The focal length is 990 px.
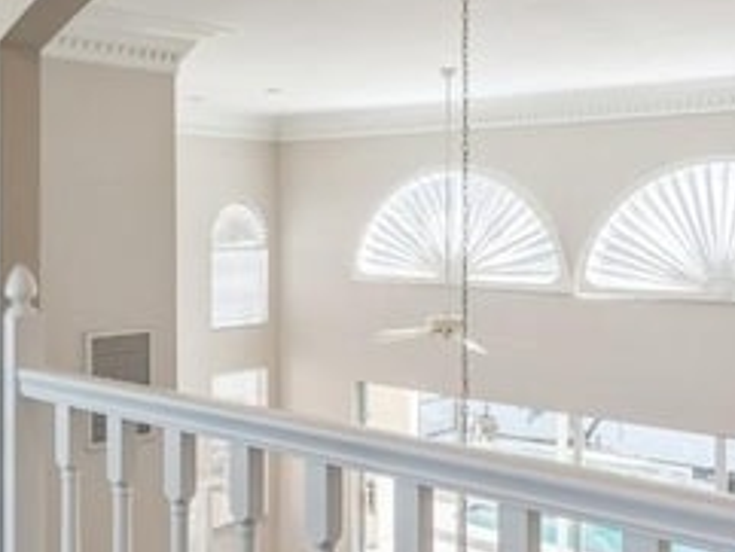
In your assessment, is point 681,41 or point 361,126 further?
point 361,126

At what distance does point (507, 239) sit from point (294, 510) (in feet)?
10.6

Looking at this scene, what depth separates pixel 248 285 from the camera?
9420 millimetres

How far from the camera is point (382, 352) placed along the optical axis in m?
9.01

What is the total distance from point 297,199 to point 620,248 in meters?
3.04

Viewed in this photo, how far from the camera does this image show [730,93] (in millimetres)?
7229

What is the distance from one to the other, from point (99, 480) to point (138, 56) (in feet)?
7.55

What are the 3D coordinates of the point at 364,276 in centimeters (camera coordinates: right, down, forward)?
(-7, -1, 908)

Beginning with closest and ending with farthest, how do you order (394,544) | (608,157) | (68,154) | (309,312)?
(394,544) → (68,154) → (608,157) → (309,312)

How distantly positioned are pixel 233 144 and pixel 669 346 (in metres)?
4.02

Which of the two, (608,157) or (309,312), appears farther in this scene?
(309,312)

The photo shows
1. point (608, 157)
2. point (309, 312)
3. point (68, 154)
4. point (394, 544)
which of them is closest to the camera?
point (394, 544)

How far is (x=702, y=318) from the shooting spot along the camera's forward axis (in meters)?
7.46

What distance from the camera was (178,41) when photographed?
5.37 m

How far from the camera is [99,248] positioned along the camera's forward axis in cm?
520

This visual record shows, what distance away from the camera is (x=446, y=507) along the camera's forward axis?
9.42 metres

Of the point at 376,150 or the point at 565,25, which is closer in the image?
the point at 565,25

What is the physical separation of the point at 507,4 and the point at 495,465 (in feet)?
12.4

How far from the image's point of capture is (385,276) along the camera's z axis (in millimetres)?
8975

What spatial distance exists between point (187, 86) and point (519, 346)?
10.9 ft

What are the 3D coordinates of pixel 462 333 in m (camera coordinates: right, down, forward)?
(0.46, 0.29, 5.43)

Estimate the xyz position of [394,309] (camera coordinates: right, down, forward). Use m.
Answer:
(0.19, 0.28, 8.88)

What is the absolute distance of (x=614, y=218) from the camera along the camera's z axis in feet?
25.8
